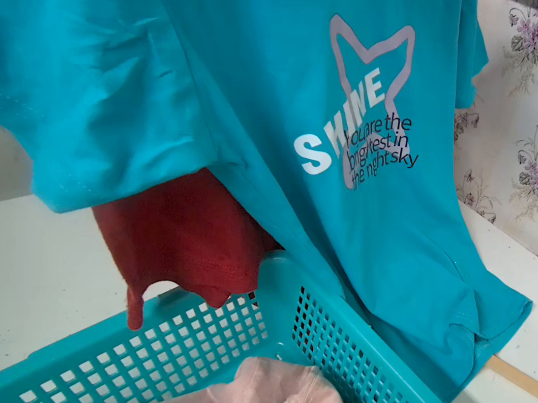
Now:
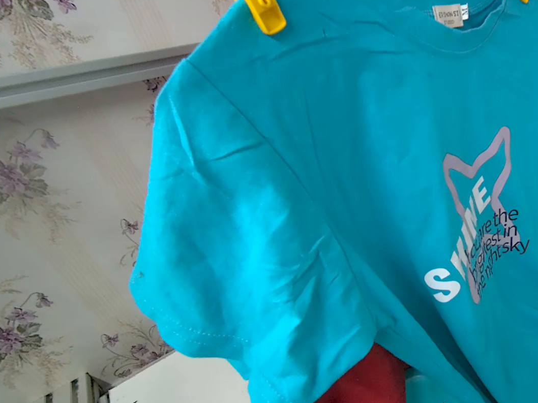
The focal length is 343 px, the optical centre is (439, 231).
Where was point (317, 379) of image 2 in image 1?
[125, 176]
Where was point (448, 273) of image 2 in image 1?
[320, 142]
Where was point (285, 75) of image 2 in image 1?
out of view
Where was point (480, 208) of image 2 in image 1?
[372, 101]
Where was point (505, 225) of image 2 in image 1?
[396, 133]
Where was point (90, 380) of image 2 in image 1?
out of view
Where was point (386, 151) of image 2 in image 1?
out of view
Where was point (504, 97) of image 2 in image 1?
out of view
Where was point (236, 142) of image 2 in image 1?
out of view
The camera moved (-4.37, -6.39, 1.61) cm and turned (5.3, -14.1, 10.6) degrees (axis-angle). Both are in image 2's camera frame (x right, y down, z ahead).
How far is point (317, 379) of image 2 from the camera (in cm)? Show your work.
In image 1: (125, 176)
Lens distortion: small, but non-square pixels can throw off triangulation
Estimated depth ≈ 19.8 cm
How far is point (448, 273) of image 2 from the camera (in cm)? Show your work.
In image 1: (320, 142)
Lens distortion: small, but non-square pixels can throw off triangulation
Estimated depth ≈ 29.8 cm
